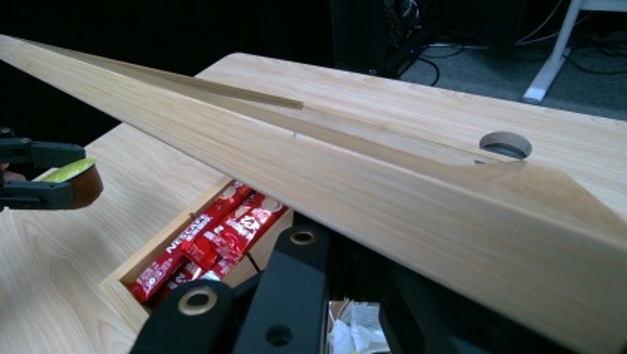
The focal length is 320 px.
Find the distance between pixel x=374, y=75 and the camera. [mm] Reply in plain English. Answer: Along the camera's viewing axis, pixel x=374, y=75 is 1564 millimeters out.
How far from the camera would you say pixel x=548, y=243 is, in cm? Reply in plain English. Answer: Pixel x=548, y=243 lies at roughly 4.7 centimeters from the camera.
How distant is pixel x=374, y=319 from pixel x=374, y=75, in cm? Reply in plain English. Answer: Measured in 3D, the distance from pixel x=374, y=75 to pixel x=374, y=319 is 151.7 centimeters.
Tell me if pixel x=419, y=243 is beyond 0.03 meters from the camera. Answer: Yes
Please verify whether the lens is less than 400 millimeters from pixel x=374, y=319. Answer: Yes
